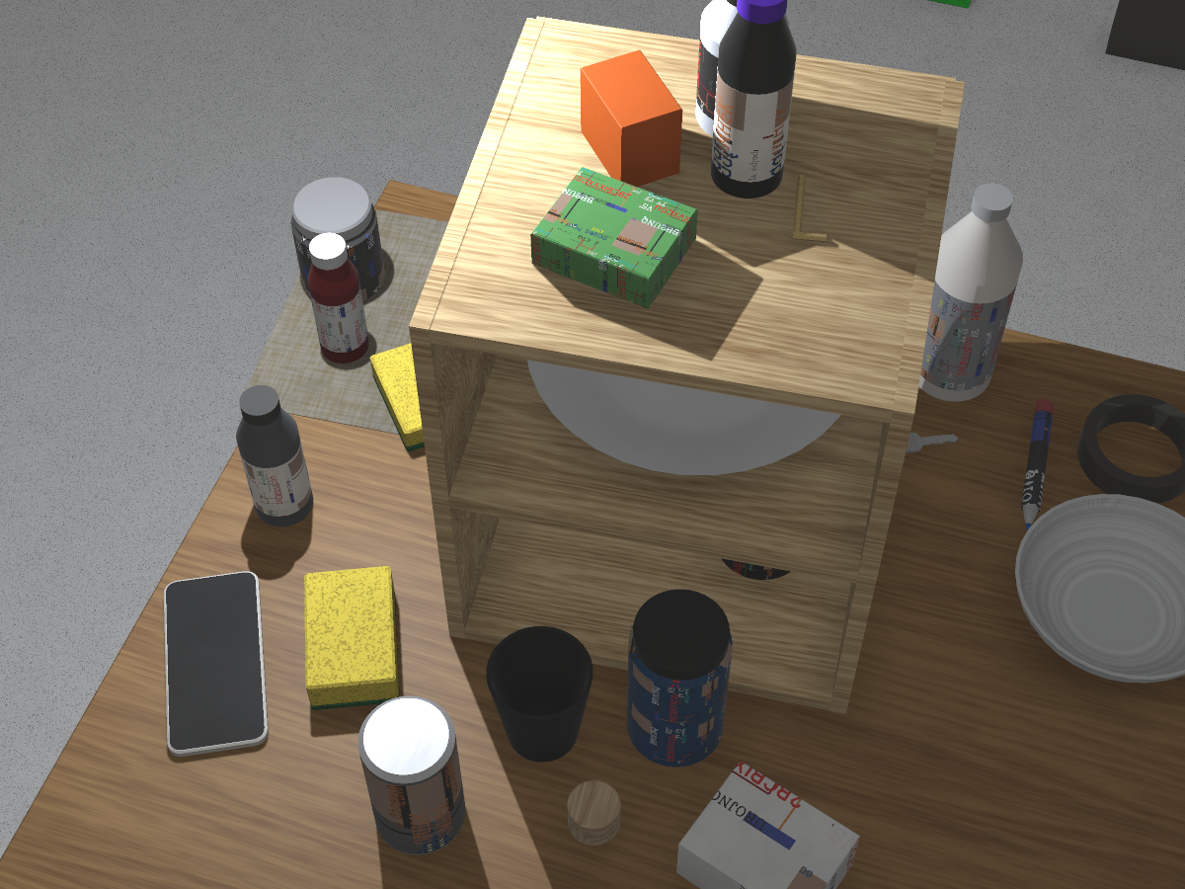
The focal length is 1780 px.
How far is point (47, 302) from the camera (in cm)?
246.5
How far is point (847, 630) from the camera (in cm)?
125.4
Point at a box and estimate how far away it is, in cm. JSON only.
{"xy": [763, 840], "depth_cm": 123.1}
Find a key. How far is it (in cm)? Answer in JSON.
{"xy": [927, 441], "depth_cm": 150.0}
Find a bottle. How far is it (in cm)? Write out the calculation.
Position in the image: (752, 100)
Opposite edges: (716, 95), (790, 101)
Apparent size = sqrt((790 - 716)^2 + (101 - 95)^2) = 74 px
Actual size ≈ 4.6 cm
Distance = focal length * actual size / apparent size = 1780 * 4.6 / 74 = 110.6 cm
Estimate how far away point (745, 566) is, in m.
1.39
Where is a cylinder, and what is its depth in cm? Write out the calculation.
Position in the image: (593, 812)
Opposite edges: (593, 780), (593, 845)
Apparent size = 845 - 780 = 65 px
Actual size ≈ 4.5 cm
Distance = focal length * actual size / apparent size = 1780 * 4.5 / 65 = 123.2 cm
